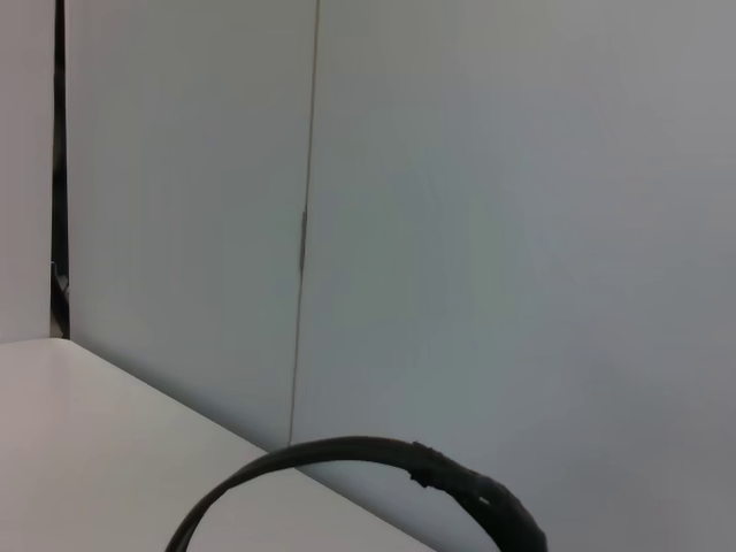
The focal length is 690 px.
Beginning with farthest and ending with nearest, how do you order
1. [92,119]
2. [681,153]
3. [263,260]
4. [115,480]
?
[92,119]
[263,260]
[115,480]
[681,153]

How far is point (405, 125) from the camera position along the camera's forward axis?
455mm

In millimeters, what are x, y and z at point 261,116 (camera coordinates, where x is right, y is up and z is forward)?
(-89, 126, 545)

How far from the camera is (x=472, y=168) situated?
1.396 ft

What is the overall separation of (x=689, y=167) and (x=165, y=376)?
518 millimetres

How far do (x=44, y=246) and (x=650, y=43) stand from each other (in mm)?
659

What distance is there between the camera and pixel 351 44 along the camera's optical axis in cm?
47.6

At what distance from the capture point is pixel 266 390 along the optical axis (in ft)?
1.915

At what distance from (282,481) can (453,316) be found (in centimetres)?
19.5

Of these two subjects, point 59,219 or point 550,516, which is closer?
point 550,516

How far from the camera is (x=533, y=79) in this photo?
0.393 metres

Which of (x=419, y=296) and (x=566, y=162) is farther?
(x=419, y=296)

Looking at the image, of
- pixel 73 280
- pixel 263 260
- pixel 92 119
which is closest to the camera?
pixel 263 260

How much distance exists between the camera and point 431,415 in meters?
0.471

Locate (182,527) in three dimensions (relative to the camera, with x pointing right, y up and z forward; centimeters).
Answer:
(-12.3, -15.9, 44.8)

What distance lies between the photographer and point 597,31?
36.6cm

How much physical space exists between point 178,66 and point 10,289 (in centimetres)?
33.3

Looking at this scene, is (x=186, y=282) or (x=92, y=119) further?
(x=92, y=119)

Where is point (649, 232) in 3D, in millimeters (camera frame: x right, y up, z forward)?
(141, 23, 361)

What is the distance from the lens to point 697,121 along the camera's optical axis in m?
0.339

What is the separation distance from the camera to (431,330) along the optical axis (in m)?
0.461

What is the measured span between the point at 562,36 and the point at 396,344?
8.78 inches

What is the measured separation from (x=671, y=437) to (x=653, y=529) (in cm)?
5.4
